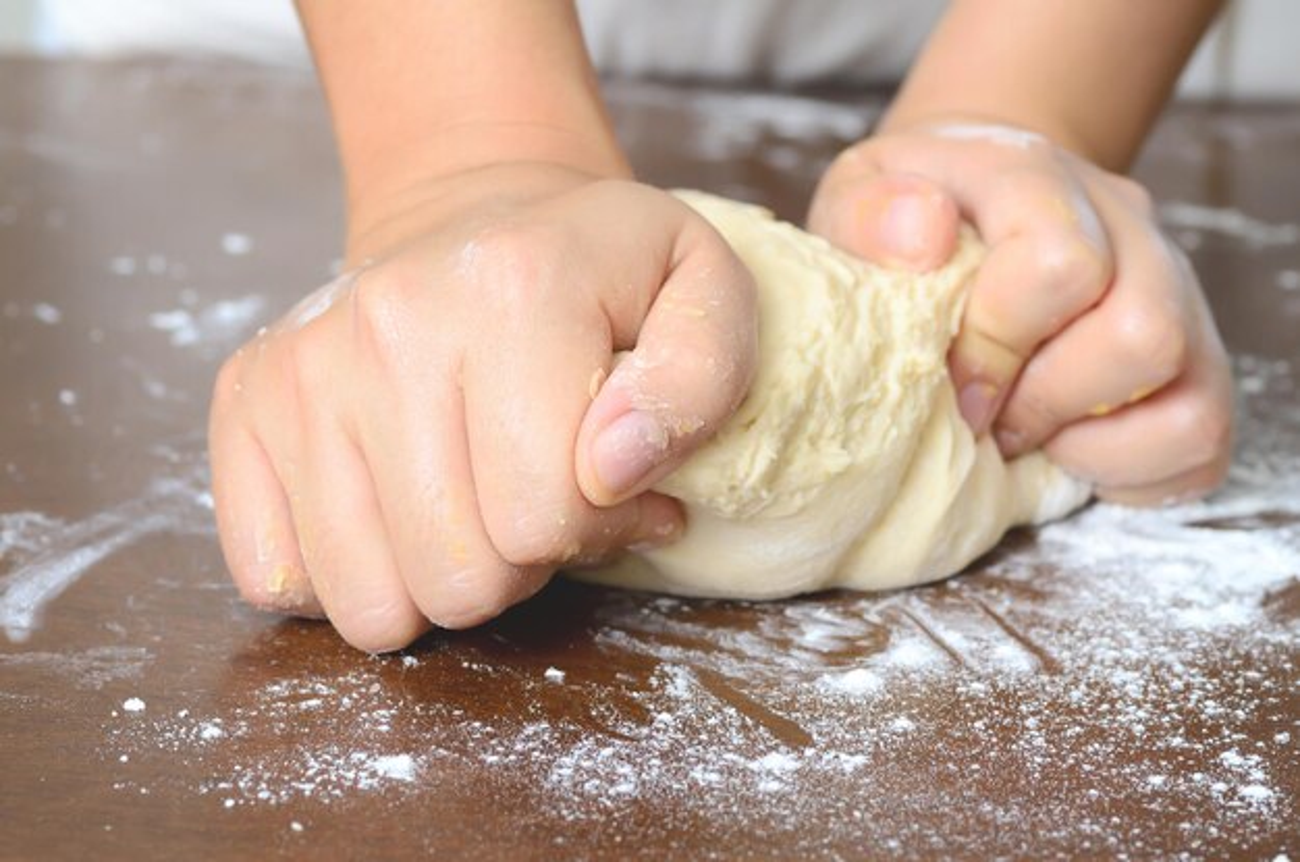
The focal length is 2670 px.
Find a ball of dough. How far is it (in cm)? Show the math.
Pixel: (840, 437)
Endpoints: (790, 595), (889, 271)
Apparent size = √((889 - 790)² + (595 - 271)²) = 339 px
True size ≈ 6.8 cm
Distance from the camera = focal length · true size / apparent size = 2670 · 6.8 / 339 = 53.6 cm
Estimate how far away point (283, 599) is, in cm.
50.3
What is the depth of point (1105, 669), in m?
0.50
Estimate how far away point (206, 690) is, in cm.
47.9
